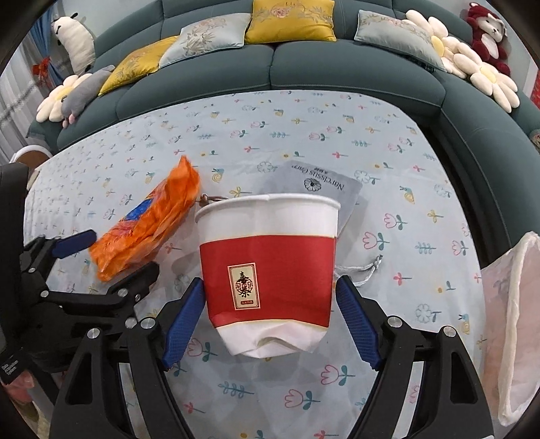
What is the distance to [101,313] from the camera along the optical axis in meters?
0.08

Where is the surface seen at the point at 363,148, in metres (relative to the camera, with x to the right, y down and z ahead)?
(0.105, -0.090, 0.210)

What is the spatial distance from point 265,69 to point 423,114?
63.3 centimetres

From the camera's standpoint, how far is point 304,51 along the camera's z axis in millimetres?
559

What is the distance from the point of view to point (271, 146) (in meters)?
0.22

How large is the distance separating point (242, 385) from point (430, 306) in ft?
0.51

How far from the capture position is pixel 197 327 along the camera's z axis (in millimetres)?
137

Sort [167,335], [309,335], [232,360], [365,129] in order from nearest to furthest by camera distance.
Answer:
[167,335] → [309,335] → [232,360] → [365,129]

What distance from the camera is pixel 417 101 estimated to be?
0.53 metres

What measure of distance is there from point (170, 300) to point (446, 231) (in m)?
0.26

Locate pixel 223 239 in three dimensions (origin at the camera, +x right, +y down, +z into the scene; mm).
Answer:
(-24, 6, 105)

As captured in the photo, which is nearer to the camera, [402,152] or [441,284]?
[441,284]

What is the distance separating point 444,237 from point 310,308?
154mm

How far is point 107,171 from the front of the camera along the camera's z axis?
0.25 m

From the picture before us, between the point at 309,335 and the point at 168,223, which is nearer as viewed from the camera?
the point at 309,335

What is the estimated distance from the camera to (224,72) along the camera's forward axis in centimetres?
57.2

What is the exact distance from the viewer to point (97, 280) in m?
0.16

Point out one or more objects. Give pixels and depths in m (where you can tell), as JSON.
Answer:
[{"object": "grey drawstring pouch", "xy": [321, 182], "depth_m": 0.168}, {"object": "teal sofa", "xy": [304, 68], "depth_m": 0.544}, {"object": "light blue flowered cloth", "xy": [388, 142], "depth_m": 0.213}, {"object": "pale plastic bag", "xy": [512, 321]}]
